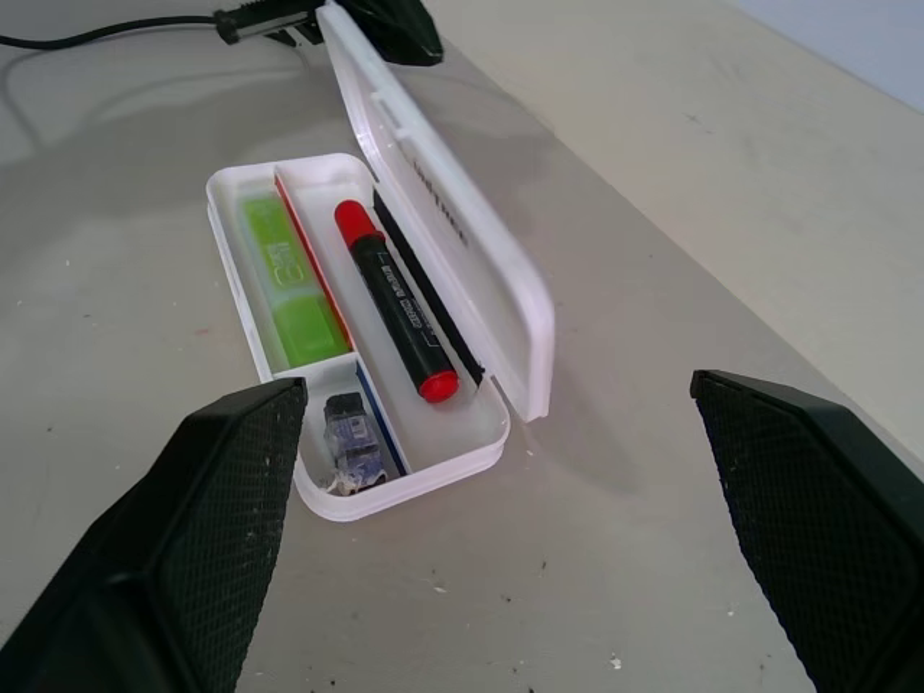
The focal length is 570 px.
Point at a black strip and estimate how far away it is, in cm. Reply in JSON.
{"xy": [393, 230], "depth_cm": 28.8}
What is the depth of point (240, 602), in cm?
7.3
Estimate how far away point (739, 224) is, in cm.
33.4
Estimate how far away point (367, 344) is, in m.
0.256
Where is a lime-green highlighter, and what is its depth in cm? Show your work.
Location: (306, 324)
Edges: (261, 288), (313, 270)
Apparent span = sqrt((313 - 261)^2 + (288 - 270)^2) = 55 px
True span ≈ 2.4 cm
Distance from the camera = focal length * true span / apparent span = 570 * 2.4 / 55 = 24.9 cm
